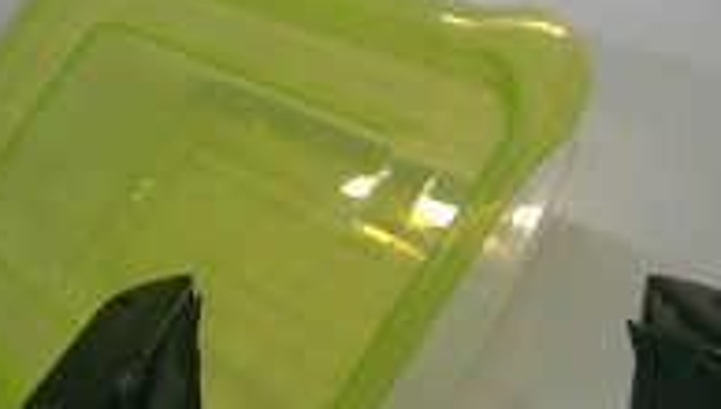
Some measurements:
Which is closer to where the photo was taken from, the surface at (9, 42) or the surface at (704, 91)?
the surface at (704, 91)
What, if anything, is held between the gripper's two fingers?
The gripper isn't holding anything, as its fingers are wide open.
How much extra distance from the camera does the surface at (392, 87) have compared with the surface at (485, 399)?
~5 cm
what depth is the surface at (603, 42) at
~19 cm
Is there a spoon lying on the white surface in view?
No, there is no spoon in view.
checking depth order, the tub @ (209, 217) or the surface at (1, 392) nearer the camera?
the surface at (1, 392)
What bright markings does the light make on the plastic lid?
Shiny white and yellowish glare spots
